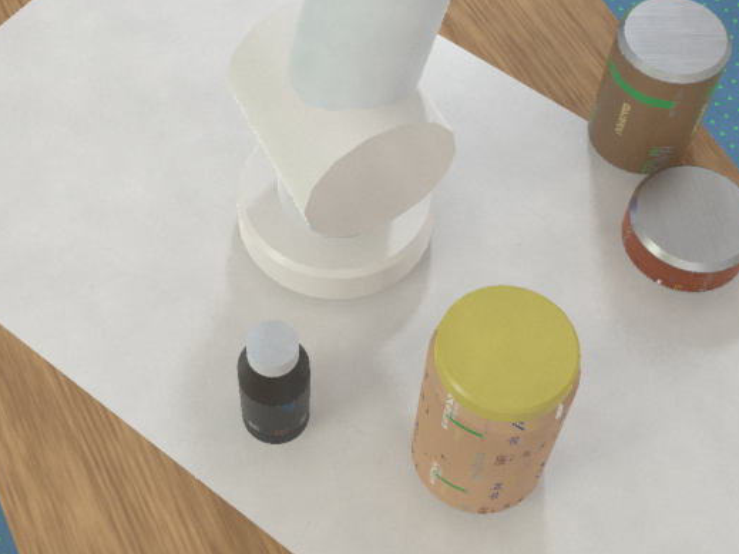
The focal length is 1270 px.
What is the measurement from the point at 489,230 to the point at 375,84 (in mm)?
207

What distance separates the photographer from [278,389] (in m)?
0.731

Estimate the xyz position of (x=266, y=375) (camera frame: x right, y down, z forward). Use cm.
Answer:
(-5.8, 5.6, 72.2)

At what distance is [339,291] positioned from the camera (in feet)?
2.732

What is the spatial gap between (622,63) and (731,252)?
14.2cm

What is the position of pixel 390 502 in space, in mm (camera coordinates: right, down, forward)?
(13, 137, 777)

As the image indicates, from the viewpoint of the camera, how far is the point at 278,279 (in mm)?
842

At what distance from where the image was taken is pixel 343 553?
0.760m

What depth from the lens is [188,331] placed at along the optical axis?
32.65 inches

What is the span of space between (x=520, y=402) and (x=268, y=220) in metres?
0.252

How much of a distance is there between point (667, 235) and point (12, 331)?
1.423 ft

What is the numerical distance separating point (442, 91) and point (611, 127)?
0.432 ft

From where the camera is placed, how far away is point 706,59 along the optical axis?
0.820 m

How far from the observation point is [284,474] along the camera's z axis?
0.782m

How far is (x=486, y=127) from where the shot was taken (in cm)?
92.3

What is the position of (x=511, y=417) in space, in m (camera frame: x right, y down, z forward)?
(0.073, 0.072, 0.656)

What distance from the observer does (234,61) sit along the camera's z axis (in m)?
0.771
